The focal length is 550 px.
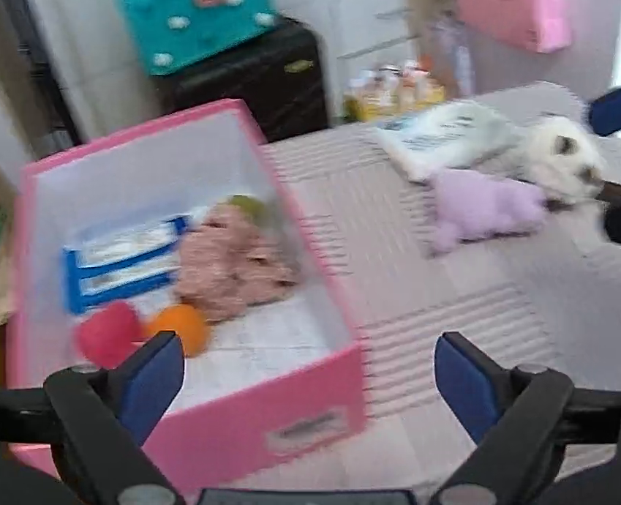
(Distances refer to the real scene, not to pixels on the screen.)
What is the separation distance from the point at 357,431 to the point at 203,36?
891 mm

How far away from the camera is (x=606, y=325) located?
0.39 metres

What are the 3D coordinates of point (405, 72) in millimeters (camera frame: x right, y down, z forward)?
(263, -493, 1429)

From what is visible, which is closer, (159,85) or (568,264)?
(568,264)

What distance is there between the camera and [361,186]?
0.53m

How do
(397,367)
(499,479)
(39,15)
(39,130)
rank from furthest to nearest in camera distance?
(39,130)
(39,15)
(397,367)
(499,479)

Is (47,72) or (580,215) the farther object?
(47,72)

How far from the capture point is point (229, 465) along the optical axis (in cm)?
31.5

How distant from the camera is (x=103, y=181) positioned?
18.43 inches

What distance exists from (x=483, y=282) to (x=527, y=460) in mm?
377

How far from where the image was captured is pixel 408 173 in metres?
0.52

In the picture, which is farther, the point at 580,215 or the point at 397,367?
the point at 580,215

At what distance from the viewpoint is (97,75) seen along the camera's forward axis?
112.3 centimetres

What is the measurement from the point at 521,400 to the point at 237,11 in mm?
1062

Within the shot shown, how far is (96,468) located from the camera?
68 millimetres

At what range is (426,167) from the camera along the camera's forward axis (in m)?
0.51

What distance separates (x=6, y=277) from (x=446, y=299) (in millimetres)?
1054

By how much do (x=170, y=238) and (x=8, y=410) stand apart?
414 mm

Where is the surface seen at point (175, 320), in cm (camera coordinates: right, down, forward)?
(-9.9, 5.1, 39.5)

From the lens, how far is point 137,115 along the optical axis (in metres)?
1.24

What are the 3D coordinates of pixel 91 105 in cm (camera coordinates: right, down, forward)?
(-50.9, -33.6, 116.1)

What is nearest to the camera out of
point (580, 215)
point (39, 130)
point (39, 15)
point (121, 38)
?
point (580, 215)

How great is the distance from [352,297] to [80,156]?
264 millimetres
